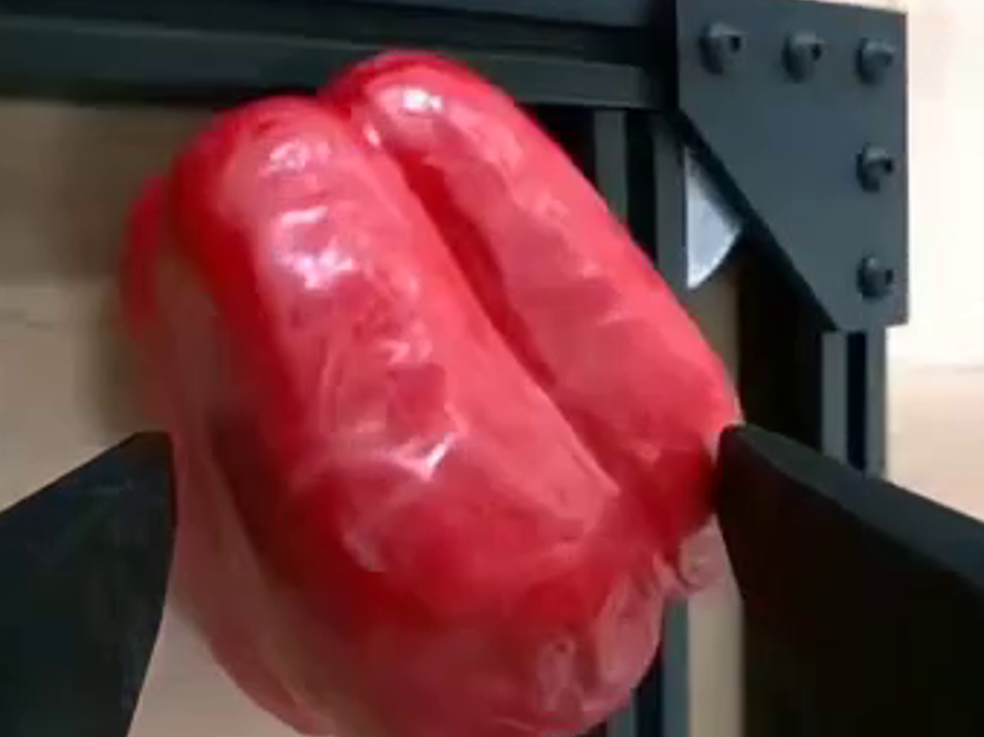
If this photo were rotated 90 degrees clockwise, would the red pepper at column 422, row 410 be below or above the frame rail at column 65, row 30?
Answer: below
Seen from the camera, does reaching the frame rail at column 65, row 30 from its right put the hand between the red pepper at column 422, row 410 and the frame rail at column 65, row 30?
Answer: yes
